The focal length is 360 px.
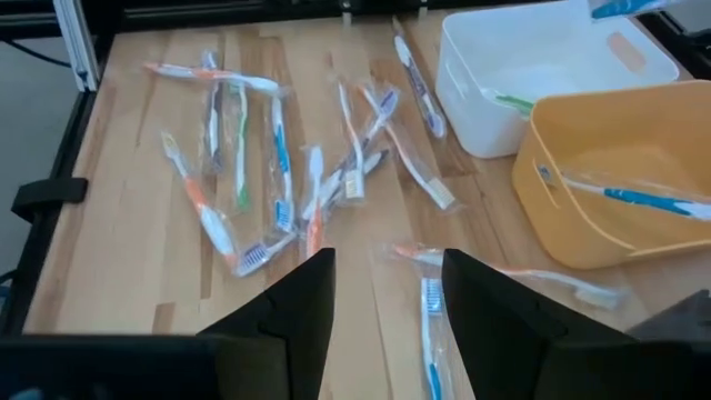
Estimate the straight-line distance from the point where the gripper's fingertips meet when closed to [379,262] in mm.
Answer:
206

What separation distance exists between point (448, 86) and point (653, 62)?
19.9 cm

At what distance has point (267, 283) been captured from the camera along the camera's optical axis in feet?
0.985

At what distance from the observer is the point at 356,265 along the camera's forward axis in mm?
310

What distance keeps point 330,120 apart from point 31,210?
29.8cm

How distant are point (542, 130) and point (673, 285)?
0.563ft

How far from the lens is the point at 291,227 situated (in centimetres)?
31.8

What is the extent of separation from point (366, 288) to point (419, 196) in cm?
10.6

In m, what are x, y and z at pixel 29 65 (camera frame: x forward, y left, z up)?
(0.447, 0.408, 0.170)

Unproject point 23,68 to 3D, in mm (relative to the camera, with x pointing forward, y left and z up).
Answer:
(443, 411, 165)

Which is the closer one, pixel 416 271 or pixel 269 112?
pixel 416 271

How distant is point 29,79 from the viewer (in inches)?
16.98

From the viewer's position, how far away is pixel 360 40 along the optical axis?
474 millimetres

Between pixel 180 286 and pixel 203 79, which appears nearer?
pixel 180 286

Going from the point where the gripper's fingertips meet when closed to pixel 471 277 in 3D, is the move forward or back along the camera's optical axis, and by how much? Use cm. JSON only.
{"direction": "back", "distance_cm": 2.5}

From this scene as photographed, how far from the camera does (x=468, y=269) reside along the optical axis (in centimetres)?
8.9

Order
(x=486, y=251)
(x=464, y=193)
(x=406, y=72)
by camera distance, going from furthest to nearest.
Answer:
1. (x=406, y=72)
2. (x=464, y=193)
3. (x=486, y=251)

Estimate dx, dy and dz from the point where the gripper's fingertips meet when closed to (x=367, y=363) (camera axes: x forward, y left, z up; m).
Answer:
(0.161, 0.002, -0.103)

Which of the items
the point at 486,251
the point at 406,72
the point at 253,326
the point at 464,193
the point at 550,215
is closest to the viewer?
the point at 253,326

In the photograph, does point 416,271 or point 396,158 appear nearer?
point 416,271

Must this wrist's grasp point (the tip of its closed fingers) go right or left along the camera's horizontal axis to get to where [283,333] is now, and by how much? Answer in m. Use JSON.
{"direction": "left", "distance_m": 0.022}

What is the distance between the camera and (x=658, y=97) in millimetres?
330

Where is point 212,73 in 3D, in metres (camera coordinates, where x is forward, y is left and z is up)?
(0.422, 0.168, 0.150)

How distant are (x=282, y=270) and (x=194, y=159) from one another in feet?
0.510

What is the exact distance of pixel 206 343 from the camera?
0.035 metres

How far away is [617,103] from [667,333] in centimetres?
20.3

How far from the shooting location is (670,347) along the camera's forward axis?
3.8 cm
